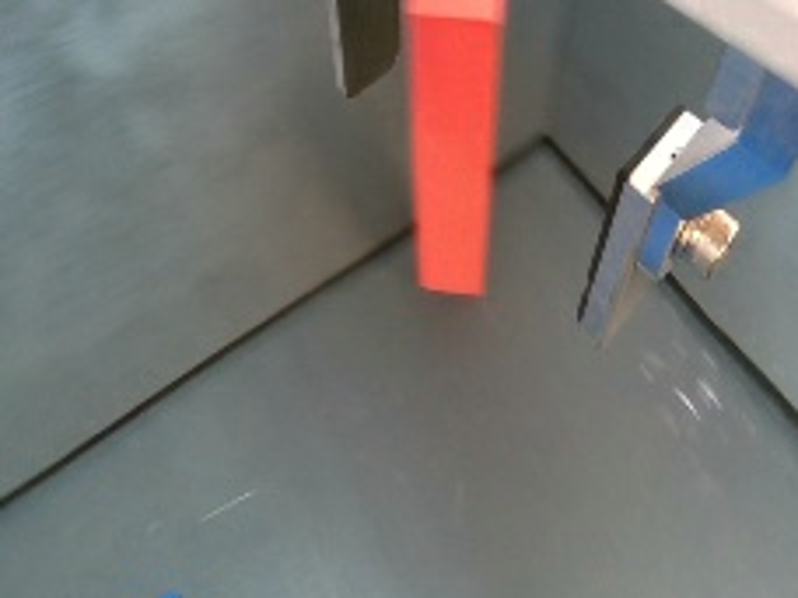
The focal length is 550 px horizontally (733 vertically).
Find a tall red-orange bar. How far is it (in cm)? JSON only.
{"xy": [456, 19], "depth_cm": 23.9}
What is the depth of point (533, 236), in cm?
38.0
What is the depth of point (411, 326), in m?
0.346
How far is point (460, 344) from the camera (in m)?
0.340
